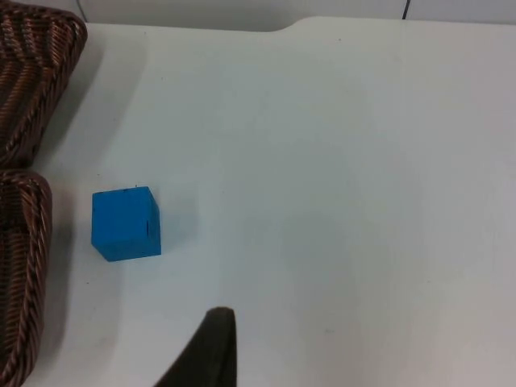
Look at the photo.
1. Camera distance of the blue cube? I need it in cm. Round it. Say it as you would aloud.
Forty-three centimetres
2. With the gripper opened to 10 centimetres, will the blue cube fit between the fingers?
Yes
